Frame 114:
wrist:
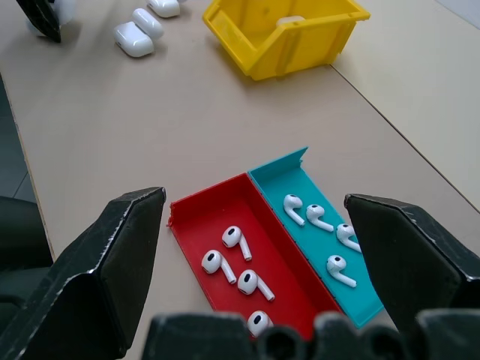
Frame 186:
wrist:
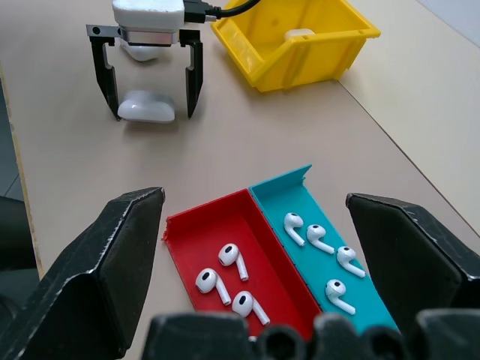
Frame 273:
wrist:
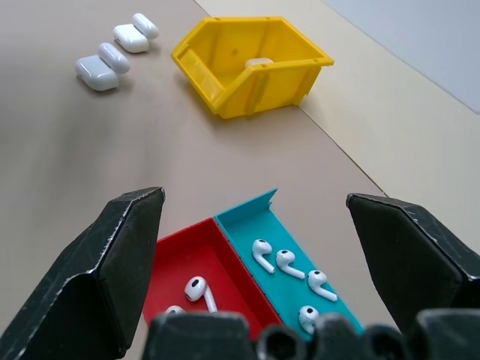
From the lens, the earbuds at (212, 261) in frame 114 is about 225 millimetres away.
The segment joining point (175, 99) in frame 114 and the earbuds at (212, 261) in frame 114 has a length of 195 millimetres.
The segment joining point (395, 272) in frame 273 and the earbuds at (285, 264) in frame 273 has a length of 185 millimetres.
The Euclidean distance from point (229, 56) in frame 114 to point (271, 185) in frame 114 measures 203 millimetres.
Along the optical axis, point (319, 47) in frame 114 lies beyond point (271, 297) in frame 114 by 148 millimetres.
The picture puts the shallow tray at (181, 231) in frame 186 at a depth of 239 millimetres.
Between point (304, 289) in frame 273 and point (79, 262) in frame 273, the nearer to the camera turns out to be point (79, 262) in frame 273.
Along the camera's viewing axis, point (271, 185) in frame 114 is 287 millimetres out.
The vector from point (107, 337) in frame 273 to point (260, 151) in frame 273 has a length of 297 millimetres.
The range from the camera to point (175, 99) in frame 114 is 334 millimetres.
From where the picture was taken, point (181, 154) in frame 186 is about 291 millimetres away.
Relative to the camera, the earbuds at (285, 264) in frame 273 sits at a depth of 254 millimetres.
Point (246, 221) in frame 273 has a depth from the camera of 278 millimetres.
